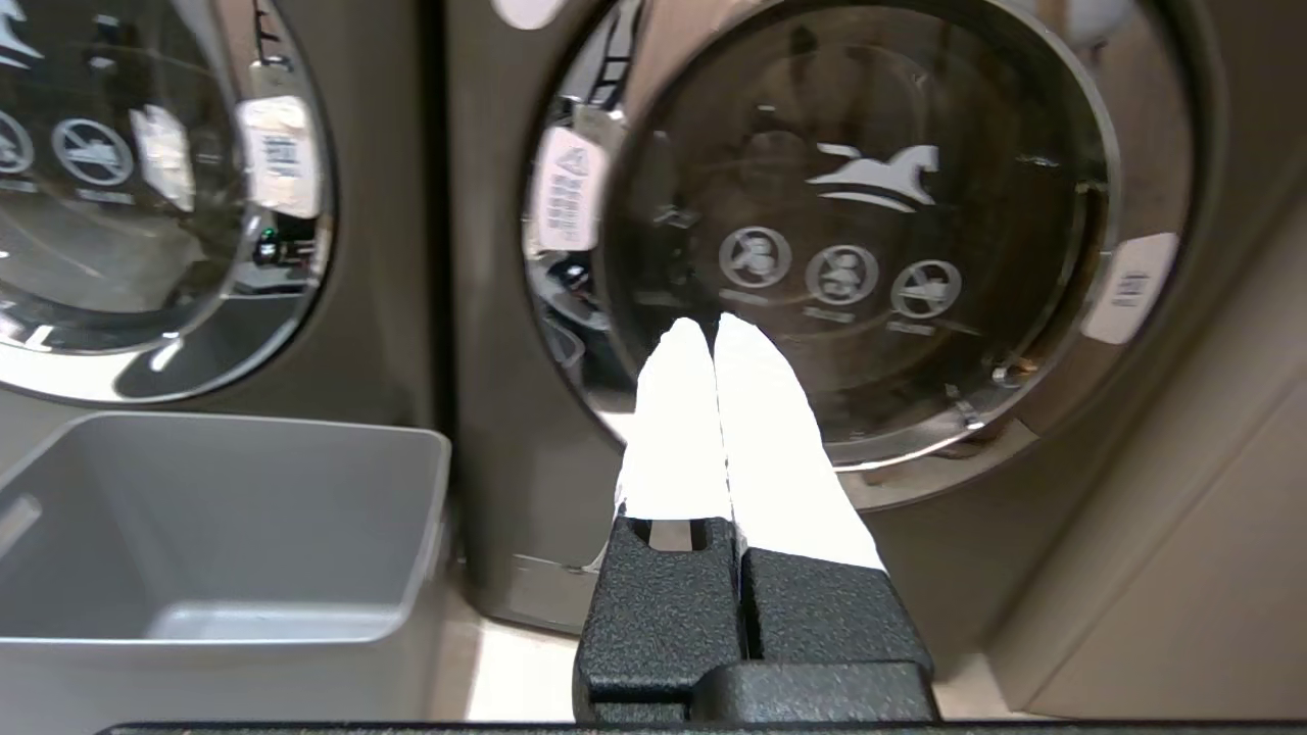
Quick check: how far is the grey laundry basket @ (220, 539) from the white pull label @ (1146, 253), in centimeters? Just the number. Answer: 98.8
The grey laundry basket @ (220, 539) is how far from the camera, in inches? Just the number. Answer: 30.5
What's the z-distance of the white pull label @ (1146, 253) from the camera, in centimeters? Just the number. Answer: 53.0
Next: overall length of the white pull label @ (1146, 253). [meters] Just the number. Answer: 0.095
